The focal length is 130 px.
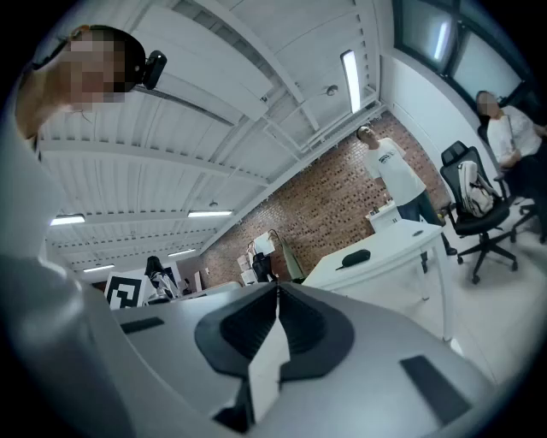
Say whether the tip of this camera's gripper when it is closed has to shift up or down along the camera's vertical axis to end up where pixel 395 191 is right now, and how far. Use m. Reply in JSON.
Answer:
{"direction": "up", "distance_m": 0.365}

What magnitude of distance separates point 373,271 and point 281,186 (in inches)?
115.08

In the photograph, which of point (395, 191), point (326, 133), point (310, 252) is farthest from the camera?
point (310, 252)

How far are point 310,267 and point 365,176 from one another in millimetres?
2281

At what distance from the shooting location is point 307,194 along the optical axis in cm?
283.4

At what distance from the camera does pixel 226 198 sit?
3371mm

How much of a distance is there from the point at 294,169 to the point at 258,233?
77.50 inches

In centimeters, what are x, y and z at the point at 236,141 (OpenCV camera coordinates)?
(-65.6, -131.4, 190.5)

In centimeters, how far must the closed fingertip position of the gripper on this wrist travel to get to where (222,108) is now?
176.1

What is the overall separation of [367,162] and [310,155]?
1607mm

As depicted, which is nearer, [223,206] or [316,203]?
[316,203]

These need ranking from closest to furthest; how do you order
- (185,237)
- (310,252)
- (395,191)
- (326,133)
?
1. (395,191)
2. (326,133)
3. (310,252)
4. (185,237)

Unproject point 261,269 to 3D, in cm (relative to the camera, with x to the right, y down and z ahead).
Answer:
(-29.7, 98.5, 251.9)

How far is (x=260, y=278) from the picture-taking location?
249.6 centimetres

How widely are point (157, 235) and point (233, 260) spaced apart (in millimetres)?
2675

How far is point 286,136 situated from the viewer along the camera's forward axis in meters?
1.963

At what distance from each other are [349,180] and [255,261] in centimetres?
250.2

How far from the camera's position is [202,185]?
240.0 centimetres

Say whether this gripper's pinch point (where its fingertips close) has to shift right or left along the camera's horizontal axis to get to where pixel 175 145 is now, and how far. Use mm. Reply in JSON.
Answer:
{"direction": "left", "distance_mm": 1413}

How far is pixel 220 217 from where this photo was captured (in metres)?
4.306

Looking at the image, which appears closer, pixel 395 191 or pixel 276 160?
pixel 395 191

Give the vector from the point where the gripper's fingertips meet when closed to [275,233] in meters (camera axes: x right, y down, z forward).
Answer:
(0.004, 0.256, 2.836)

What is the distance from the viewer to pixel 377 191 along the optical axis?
205.0cm

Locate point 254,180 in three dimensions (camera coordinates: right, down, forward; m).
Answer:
(-0.505, -0.952, 2.937)

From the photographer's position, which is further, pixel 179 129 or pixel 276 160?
pixel 276 160

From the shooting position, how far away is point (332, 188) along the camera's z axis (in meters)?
2.525

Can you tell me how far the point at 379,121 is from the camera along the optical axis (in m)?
1.824
